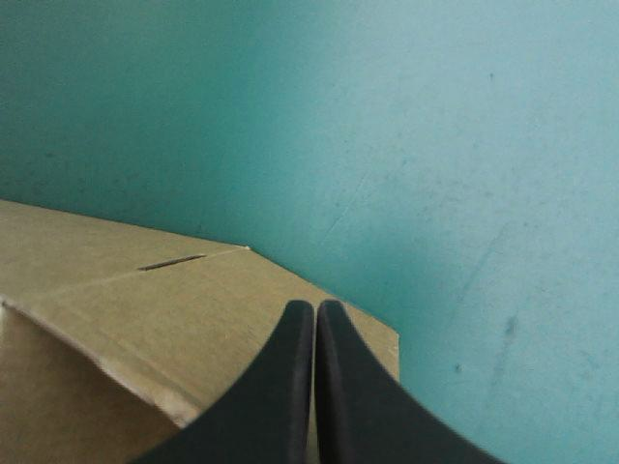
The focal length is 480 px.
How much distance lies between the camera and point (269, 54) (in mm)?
304

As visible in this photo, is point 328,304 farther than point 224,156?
No

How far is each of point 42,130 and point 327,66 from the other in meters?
0.201

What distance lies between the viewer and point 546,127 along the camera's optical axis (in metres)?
0.273

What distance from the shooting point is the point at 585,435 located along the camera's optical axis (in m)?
0.259

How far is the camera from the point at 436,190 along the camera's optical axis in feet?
0.921

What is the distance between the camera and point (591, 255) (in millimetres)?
265

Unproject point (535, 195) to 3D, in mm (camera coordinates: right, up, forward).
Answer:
(128, 8, 271)

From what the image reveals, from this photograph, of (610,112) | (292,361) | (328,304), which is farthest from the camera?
(610,112)

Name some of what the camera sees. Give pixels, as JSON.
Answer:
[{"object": "thin slit", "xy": [172, 262]}]

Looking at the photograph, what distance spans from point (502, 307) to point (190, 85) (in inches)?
9.24

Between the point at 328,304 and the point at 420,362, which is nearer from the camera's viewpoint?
the point at 328,304

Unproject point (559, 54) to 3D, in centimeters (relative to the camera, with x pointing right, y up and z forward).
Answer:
(14.3, 8.8, 27.4)

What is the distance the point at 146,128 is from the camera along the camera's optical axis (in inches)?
12.47

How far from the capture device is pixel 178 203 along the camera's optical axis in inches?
12.19

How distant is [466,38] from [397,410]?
0.854 feet

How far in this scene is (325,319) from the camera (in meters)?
0.106

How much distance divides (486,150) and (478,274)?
7.1 cm
